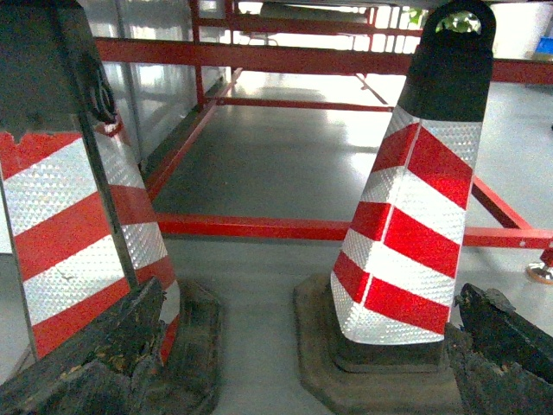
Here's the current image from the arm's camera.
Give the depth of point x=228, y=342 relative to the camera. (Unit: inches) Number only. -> 28.8
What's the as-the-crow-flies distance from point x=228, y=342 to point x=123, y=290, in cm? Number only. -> 32.4
